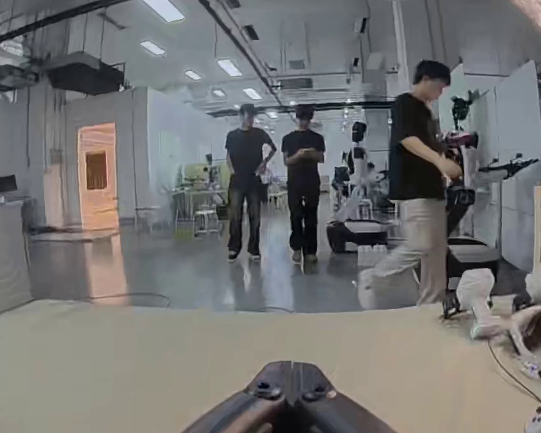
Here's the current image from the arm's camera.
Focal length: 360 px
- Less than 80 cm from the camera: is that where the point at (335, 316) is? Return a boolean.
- false
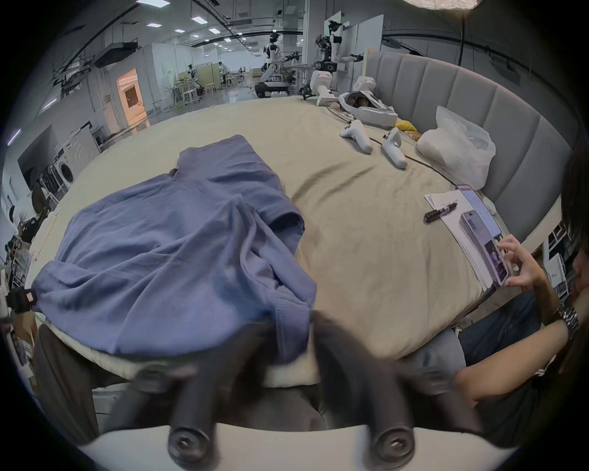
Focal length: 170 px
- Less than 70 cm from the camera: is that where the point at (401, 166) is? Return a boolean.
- true
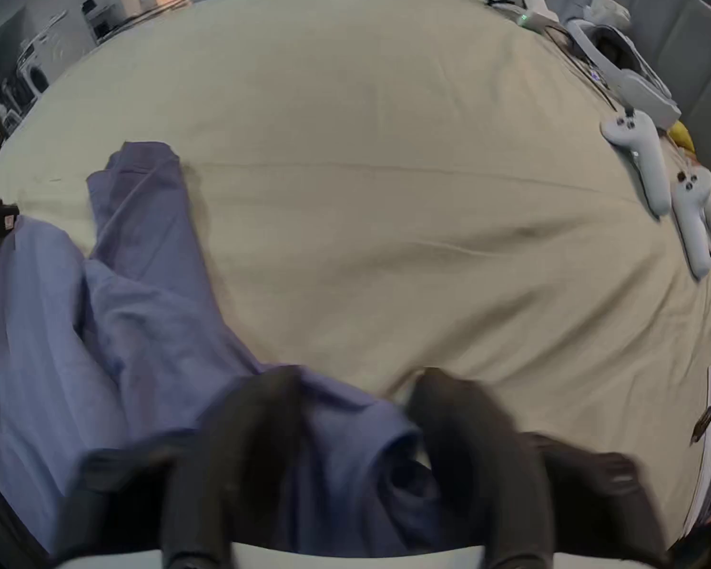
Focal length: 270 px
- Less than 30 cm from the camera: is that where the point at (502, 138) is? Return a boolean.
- true
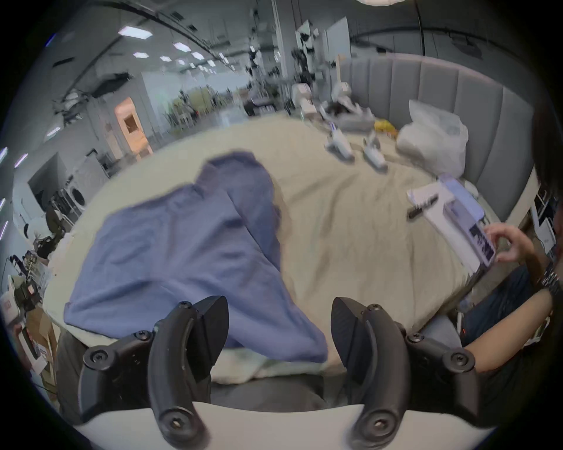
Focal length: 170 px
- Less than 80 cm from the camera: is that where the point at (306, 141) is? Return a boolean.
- true
